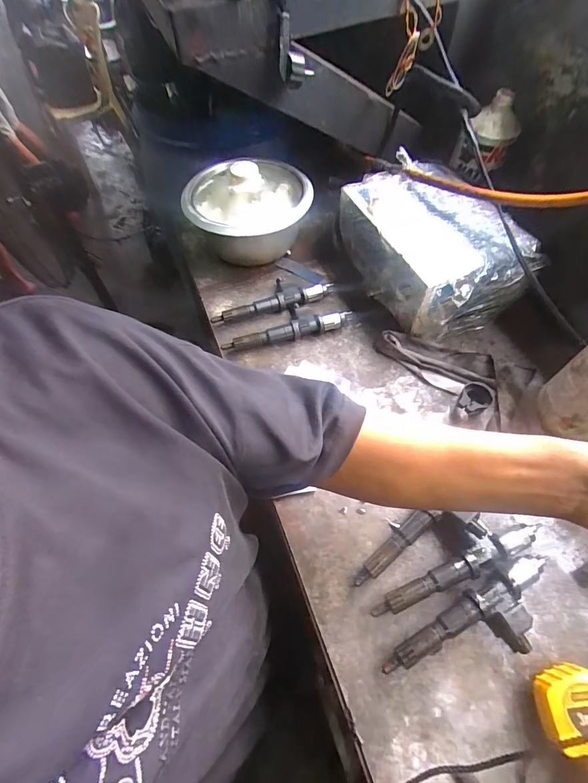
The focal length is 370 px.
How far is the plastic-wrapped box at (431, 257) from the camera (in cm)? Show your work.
Edge pixels: (385, 171), (458, 333)
Real span ≈ 28.9 cm
Span in the image = √((458 − 385)² + (333 − 171)²) = 178 px
Distance = focal length × real span / span in the image = 370 × 28.9 / 178 = 60.1 cm
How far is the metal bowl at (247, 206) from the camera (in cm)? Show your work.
Edge pixels: (180, 202), (313, 202)
Real span ≈ 23.5 cm
Span in the image = 313 − 180 = 133 px
Distance = focal length × real span / span in the image = 370 × 23.5 / 133 = 65.4 cm
